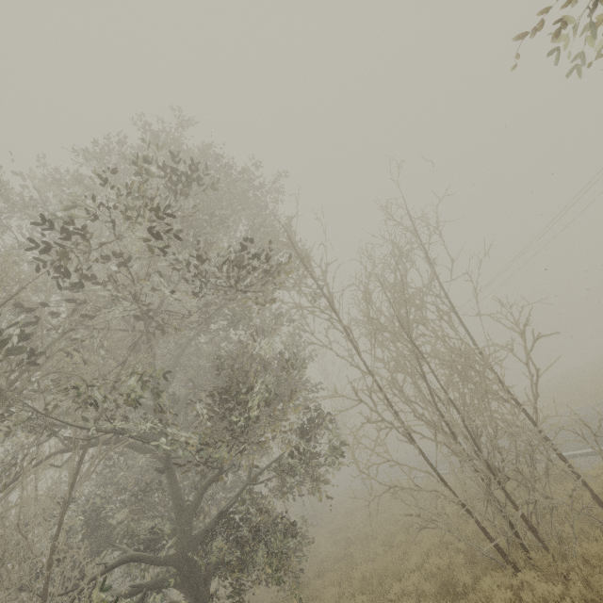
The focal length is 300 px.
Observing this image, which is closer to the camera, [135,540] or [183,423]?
[135,540]

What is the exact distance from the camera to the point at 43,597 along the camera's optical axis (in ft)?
19.3

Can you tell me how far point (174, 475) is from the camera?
923cm

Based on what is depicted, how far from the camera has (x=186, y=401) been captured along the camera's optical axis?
11.1 meters

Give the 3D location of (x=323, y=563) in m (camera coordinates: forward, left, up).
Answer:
(13.57, -1.00, -11.81)

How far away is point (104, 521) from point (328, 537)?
38.3 feet

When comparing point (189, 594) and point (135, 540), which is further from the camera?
point (135, 540)

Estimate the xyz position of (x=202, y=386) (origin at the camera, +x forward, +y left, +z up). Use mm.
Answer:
(11461, 3779, -3241)

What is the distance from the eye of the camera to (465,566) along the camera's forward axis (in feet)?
25.7

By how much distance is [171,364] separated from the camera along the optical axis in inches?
458

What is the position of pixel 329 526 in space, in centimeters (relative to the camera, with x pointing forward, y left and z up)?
(2020, -186, -1506)

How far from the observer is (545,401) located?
2252 cm

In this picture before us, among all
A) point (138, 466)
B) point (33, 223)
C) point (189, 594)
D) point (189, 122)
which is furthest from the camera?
point (138, 466)

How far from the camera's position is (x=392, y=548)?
11.5 metres

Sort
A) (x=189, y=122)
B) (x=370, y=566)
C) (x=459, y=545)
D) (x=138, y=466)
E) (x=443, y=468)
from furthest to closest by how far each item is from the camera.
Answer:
1. (x=443, y=468)
2. (x=138, y=466)
3. (x=189, y=122)
4. (x=370, y=566)
5. (x=459, y=545)

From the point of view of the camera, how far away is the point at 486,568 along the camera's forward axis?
7402mm

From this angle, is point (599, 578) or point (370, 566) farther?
point (370, 566)

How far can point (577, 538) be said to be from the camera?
6.07 meters

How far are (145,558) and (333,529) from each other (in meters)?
14.3

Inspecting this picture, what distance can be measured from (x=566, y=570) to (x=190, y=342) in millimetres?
11683

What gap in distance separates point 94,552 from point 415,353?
11926mm
